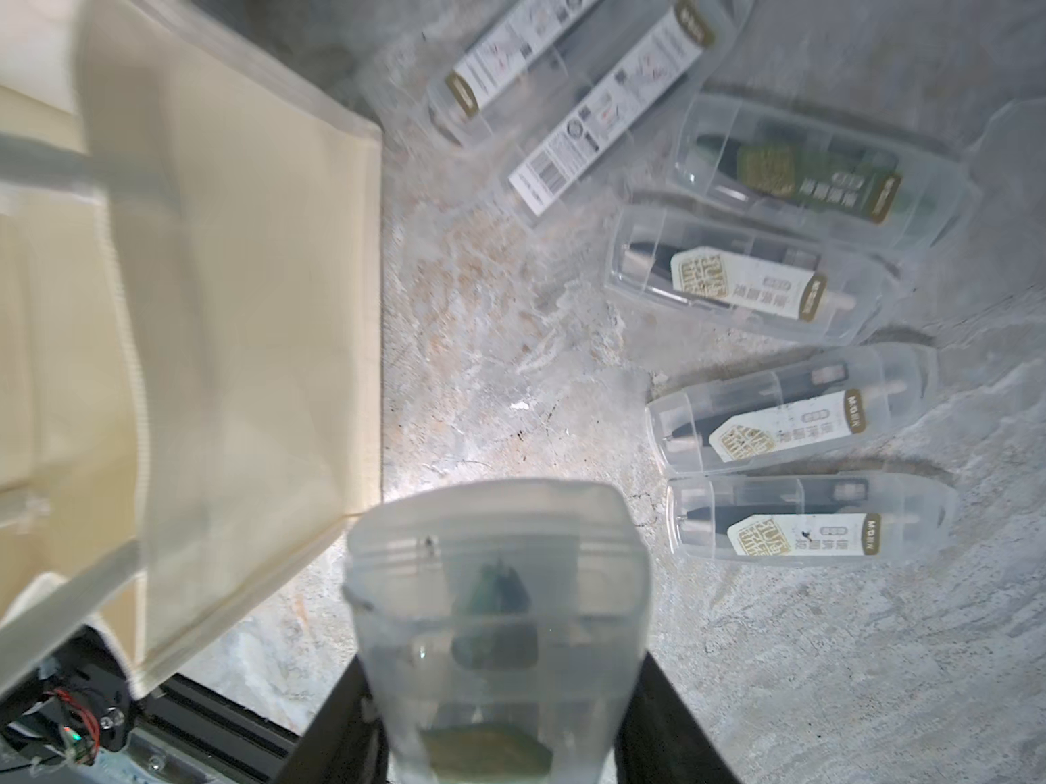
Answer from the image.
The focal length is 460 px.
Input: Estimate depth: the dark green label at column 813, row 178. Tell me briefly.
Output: Roughly 0.231 m.
